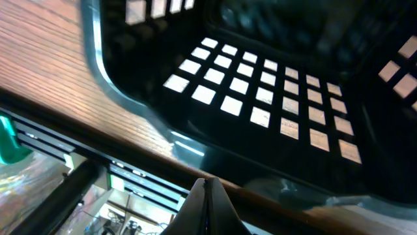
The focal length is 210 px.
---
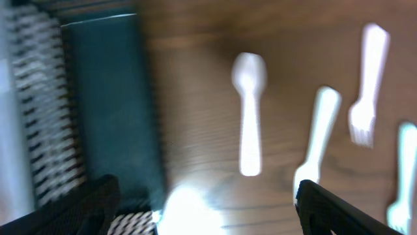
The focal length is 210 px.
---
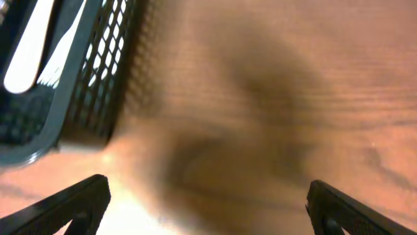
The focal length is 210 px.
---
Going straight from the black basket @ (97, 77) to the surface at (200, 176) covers 10.3 cm.
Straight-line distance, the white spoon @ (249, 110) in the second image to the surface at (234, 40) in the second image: 9.9 cm.
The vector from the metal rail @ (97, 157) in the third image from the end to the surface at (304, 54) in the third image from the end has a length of 22.1 cm.
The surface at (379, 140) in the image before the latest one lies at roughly 28.4 cm from the camera.
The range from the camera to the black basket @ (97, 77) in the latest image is 13.8 cm.
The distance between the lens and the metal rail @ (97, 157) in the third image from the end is 23.0 cm.
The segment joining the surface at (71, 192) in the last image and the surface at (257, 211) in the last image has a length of 13.3 cm.
